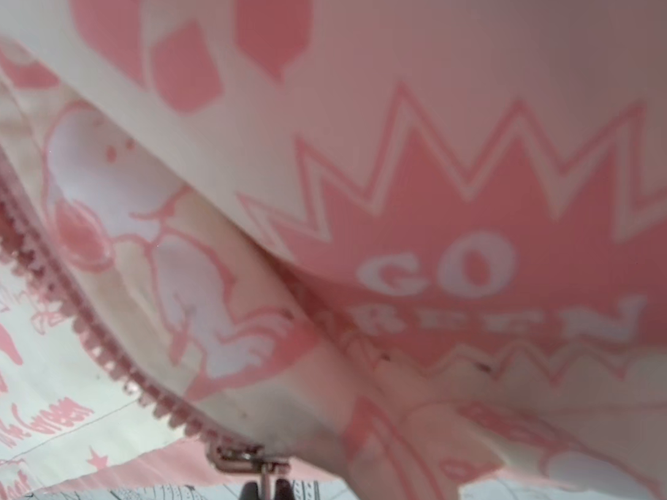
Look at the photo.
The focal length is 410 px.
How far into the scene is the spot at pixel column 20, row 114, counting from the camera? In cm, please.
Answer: 6.8 cm
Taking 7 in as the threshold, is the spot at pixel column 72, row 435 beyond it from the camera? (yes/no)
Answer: no
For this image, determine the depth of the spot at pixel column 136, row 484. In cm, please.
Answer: 14.7 cm
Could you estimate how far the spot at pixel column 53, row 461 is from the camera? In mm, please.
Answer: 135 mm
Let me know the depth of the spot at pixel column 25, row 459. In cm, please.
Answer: 13.8 cm
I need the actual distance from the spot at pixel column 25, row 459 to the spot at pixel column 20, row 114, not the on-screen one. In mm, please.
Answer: 135 mm
